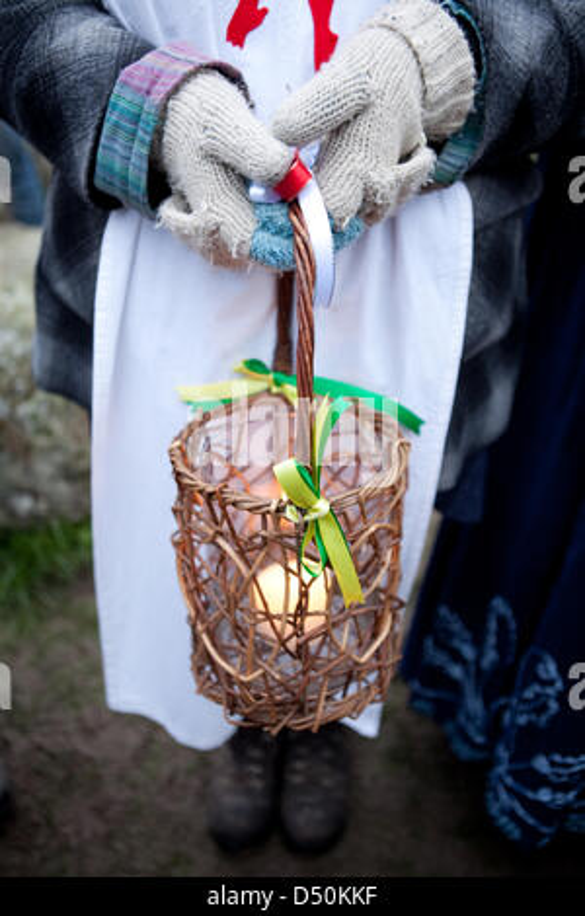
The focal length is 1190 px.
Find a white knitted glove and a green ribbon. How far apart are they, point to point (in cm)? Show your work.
White knitted glove: at (215, 166), depth ≈ 95.5 cm
Green ribbon: at (289, 390), depth ≈ 108.4 cm
Difference in the image plane ≈ 18.2 cm
Depth difference = 108.4 - 95.5 = 12.9 cm
Distance = √(difference in the image plane² + depth difference²) = √(18.2² + 12.9²) = 22.3 cm
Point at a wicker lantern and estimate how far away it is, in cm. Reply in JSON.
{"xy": [268, 552], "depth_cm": 99.1}
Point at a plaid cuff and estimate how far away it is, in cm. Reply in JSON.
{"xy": [143, 123], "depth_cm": 96.6}
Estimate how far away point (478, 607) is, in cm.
138.9
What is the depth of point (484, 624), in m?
1.38
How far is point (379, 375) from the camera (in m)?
1.12
